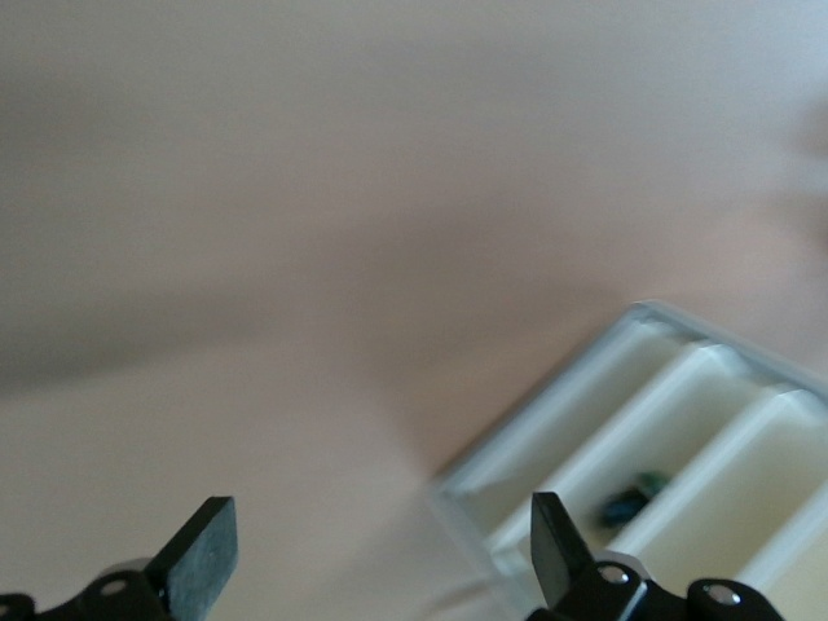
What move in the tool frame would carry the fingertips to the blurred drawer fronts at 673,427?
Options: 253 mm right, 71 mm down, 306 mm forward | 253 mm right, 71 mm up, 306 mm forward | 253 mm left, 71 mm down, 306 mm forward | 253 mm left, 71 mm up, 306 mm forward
253 mm right, 71 mm down, 306 mm forward
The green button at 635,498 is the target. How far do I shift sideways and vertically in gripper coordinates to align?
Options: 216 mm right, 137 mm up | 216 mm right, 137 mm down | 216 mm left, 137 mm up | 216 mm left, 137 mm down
216 mm right, 137 mm down
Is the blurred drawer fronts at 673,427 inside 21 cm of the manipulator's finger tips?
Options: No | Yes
No
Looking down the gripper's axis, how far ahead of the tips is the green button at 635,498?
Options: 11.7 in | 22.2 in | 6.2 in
11.7 in
